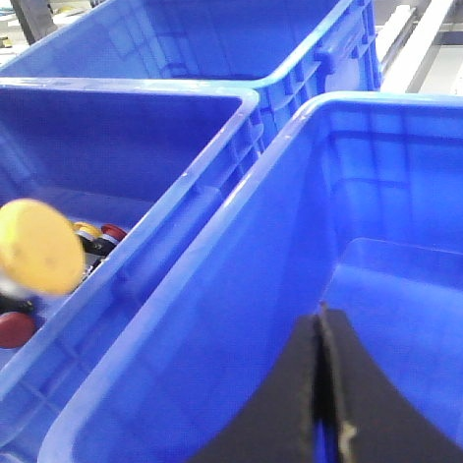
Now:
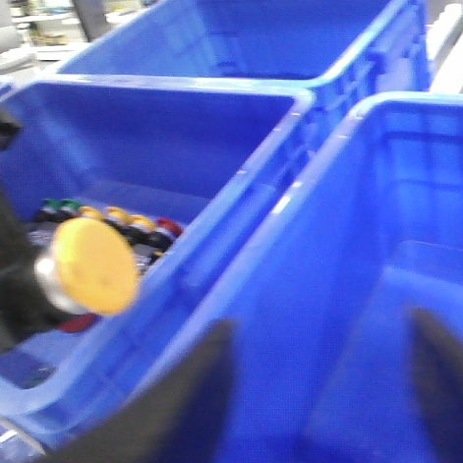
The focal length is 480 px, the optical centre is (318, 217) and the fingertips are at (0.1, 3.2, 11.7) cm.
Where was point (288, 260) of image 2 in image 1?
[232, 262]
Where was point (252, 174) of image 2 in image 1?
[196, 176]
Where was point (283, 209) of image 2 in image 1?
[226, 210]
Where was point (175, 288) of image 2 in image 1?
[114, 294]
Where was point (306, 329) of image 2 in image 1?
[252, 331]
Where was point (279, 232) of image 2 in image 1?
[222, 234]
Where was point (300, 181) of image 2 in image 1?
[244, 182]
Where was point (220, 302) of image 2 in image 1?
[159, 307]
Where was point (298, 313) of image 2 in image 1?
[244, 314]
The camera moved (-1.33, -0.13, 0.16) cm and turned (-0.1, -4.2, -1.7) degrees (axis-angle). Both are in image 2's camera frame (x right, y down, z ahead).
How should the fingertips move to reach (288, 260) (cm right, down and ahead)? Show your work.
In image 1: (232, 262)
Lens distortion: small
Without the rotation = (232, 262) rotated by (0.1, 4.2, 1.7) degrees = (267, 259)
Shift in x = 267 - 288 = -21 px
Pixels from centre = 267 - 318 = -51 px
Depth = (focal length · move right - pixels from centre · move ahead) / shift = (480 · (-1.33) - (-51) · 0.16) / (-21) = (-638.4 - (-8.16)) / (-21) = -630.24 / (-21) = 30.0 cm
Right of the camera = (x - centre x) · depth / focal length = (288 - 318) · 30.0 / 480 = -1.9 cm
Down from the camera = (y - centre y) · depth / focal length = (260 - 217) · 30.0 / 480 = 2.7 cm
Offset = (right, down, depth) - fingertips = (-1.9, 2.7, 30.0) - (0.1, 3.2, 11.7) = (-2.0, -0.5, 18.3) cm
Between the fingers? no
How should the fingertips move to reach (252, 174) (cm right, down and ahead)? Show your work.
In image 1: (196, 176)
Lens distortion: small
Without the rotation = (196, 176) rotated by (0.1, 4.2, 1.7) degrees = (234, 173)
Shift in x = 234 - 252 = -18 px
Pixels from centre = 234 - 318 = -84 px
Depth = (focal length · move right - pixels from centre · move ahead) / shift = (480 · (-1.33) - (-84) · 0.16) / (-18) = (-638.4 - (-13.44)) / (-18) = -624.96 / (-18) = 34.7 cm
Right of the camera = (x - centre x) · depth / focal length = (252 - 318) · 34.7 / 480 = -4.8 cm
Down from the camera = (y - centre y) · depth / focal length = (174 - 217) · 34.7 / 480 = -3.1 cm
Offset = (right, down, depth) - fingertips = (-4.8, -3.1, 34.7) - (0.1, 3.2, 11.7) = (-4.9, -6.3, 23.0) cm
Between the fingers? no
